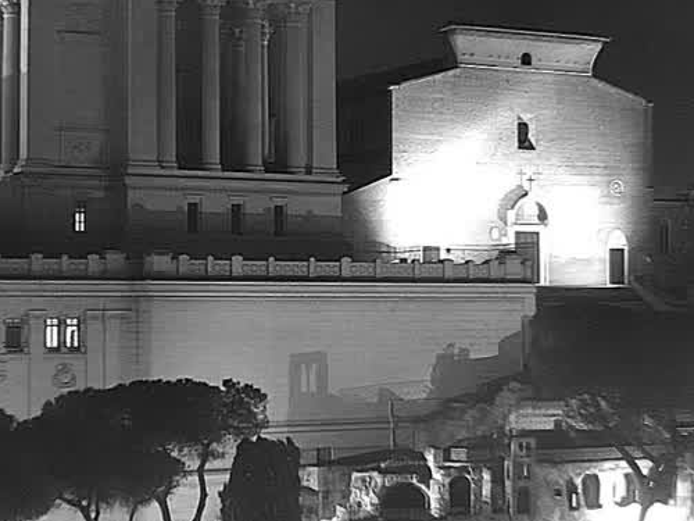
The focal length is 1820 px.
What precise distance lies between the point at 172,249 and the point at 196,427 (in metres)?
18.7

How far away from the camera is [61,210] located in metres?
77.7

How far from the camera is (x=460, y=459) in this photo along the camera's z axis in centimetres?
7128

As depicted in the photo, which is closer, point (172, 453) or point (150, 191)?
point (172, 453)

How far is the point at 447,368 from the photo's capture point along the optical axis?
80.6 m

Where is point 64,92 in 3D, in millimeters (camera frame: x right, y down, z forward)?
(-12365, -7352, 78874)

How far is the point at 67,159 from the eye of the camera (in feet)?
259

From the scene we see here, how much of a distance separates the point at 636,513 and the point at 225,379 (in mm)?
18329

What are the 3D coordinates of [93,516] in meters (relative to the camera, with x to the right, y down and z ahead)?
(-8.23, 8.30, 58.99)

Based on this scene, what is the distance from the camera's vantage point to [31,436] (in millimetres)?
56925

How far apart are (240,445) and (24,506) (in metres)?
6.83

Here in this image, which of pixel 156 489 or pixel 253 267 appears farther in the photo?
pixel 253 267

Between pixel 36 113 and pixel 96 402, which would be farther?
pixel 36 113

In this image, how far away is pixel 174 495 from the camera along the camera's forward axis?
71.1 meters

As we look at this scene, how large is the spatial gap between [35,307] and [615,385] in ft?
73.8

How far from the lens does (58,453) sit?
56.6 meters

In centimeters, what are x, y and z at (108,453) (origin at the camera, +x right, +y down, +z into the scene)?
(-751, 609, 5724)

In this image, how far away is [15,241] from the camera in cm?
7617

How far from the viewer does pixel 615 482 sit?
73.5 meters

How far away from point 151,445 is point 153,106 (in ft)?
79.0

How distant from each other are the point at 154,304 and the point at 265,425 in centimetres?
1049
